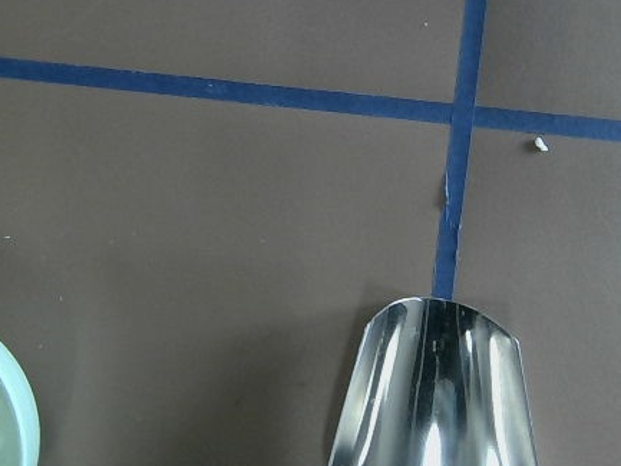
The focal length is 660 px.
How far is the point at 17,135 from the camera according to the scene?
0.327 meters

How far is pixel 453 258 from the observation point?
1.043 feet

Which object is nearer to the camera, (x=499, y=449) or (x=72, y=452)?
(x=499, y=449)

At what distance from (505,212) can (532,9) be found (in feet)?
0.322

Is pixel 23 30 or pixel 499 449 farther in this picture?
pixel 23 30

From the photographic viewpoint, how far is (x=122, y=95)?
0.325m

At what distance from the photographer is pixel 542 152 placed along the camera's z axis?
0.316 meters

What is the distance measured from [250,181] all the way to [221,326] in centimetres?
7.2

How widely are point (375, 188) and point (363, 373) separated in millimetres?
88

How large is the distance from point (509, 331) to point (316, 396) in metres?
0.098

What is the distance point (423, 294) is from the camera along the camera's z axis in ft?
1.045

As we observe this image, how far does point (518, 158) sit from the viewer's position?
1.038 ft

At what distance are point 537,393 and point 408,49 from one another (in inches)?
6.95

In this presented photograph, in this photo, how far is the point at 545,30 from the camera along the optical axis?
0.316 metres

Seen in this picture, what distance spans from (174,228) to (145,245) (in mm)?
16

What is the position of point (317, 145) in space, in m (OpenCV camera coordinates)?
(0.003, -0.042, 0.321)

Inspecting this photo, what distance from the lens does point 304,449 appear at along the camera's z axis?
0.321 m

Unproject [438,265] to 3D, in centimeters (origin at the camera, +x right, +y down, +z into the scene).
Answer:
(6.1, 1.6, 31.8)

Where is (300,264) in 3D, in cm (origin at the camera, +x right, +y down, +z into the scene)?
(-0.5, 1.5, 32.1)

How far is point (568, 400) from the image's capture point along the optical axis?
0.316 meters
